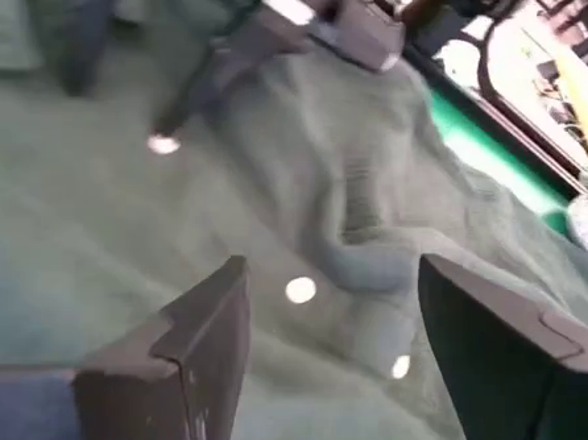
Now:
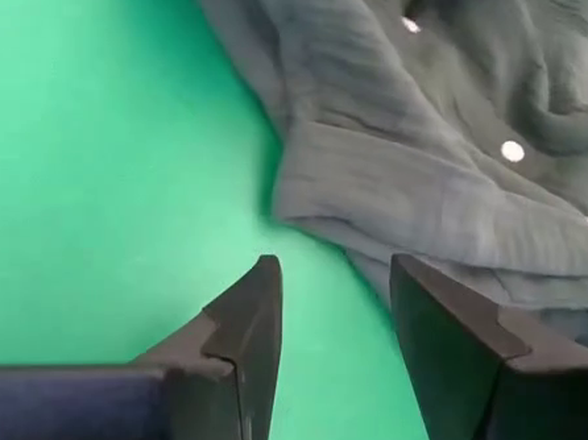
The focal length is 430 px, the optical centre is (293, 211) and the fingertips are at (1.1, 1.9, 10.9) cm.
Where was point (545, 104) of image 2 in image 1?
[337, 233]
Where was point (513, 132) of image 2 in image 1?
[303, 264]
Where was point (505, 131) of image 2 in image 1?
[292, 264]
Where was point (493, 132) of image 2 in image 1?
[276, 269]
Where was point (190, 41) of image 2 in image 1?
out of view
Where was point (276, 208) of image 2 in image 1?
out of view
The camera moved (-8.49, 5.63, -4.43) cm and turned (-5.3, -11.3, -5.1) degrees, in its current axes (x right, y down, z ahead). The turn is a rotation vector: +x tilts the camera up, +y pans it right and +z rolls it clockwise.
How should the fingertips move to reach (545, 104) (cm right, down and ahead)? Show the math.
Match in image 1: (337, 233)
Lens distortion: small
Corrected for the turn = (337, 233) rotated by (5.3, 11.3, 5.1) degrees = (425, 201)
Disparity in x = 425 - 545 = -120 px
Pixels from centre = 425 - 293 = 132 px
Depth = (focal length × move right - pixels from centre × move ahead) / disparity = (430 × (-8.49) - 132 × (-4.43)) / (-120) = (-3650.7 - (-584.76)) / (-120) = -3065.94 / (-120) = 25.5 cm
Right of the camera ≈ 15.1 cm
Down from the camera ≈ -6.4 cm
From the fingertips = (right, down, depth) - fingertips = (15.1, -6.4, 25.5) - (1.1, 1.9, 10.9) = (14.0, -8.3, 14.6) cm
Would closing now pinch that exact spot? no
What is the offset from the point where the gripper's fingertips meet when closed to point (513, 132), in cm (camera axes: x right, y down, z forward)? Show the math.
Match in image 1: (303, 264)
Lens distortion: small
Corrected for the turn = (303, 264) rotated by (5.3, 11.3, 5.1) degrees = (386, 229)
Disparity in x = 386 - 513 = -127 px
Pixels from centre = 386 - 293 = 93 px
Depth = (focal length × move right - pixels from centre × move ahead) / disparity = (430 × (-8.49) - 93 × (-4.43)) / (-127) = (-3650.7 - (-411.99)) / (-127) = -3238.71 / (-127) = 25.5 cm
Right of the camera ≈ 13.2 cm
Down from the camera ≈ -4.8 cm
From the fingertips = (right, down, depth) - fingertips = (13.2, -4.8, 25.5) - (1.1, 1.9, 10.9) = (12.1, -6.7, 14.6) cm
Would closing now pinch that exact spot? no
